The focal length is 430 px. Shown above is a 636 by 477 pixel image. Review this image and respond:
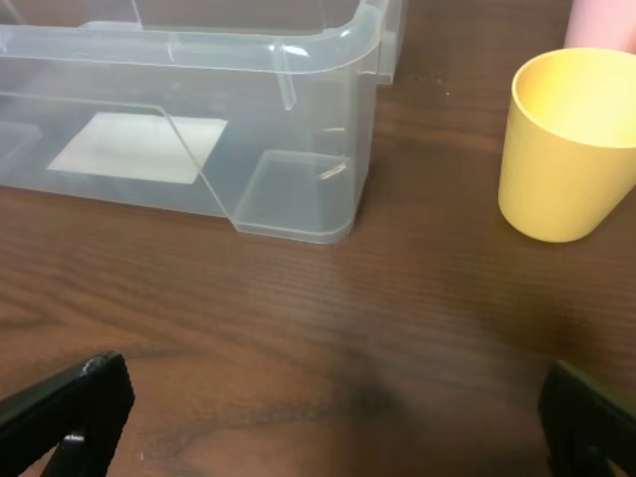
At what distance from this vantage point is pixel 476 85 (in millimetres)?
340

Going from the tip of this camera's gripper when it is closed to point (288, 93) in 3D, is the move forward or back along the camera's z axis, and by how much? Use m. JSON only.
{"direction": "forward", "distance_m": 0.069}

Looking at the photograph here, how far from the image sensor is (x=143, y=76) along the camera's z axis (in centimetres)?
17.6

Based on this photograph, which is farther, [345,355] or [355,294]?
[355,294]

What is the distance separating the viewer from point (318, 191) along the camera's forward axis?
8.59 inches

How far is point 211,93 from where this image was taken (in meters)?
0.17

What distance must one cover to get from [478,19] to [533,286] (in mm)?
297

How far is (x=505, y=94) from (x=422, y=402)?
0.25m

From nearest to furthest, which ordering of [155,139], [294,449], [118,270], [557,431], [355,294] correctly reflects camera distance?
[557,431]
[294,449]
[155,139]
[355,294]
[118,270]

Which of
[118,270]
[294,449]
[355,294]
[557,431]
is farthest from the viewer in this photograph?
[118,270]

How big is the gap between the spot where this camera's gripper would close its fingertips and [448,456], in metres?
0.12

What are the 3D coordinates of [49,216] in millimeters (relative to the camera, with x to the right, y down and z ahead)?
(-183, -15, 297)

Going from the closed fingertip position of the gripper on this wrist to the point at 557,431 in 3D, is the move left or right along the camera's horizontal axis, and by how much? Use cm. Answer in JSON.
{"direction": "right", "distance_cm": 4.7}

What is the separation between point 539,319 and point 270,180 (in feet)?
0.51

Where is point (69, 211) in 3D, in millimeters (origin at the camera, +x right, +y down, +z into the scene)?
(-170, -19, 297)

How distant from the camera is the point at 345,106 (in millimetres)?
169

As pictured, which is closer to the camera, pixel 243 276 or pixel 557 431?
pixel 557 431

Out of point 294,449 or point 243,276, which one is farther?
point 243,276

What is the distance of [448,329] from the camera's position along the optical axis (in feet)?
0.71

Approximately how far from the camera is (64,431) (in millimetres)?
76

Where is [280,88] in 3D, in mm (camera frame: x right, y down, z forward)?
(-14, -57, 163)

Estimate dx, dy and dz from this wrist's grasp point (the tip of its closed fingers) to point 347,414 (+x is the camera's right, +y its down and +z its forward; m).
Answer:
(0.012, 0.047, 0.104)

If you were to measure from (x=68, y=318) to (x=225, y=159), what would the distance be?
0.432ft

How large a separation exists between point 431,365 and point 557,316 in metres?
0.07

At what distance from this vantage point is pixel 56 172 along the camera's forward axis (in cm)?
27.5

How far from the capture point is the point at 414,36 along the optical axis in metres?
0.40

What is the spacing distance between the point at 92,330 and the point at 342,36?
7.93 inches
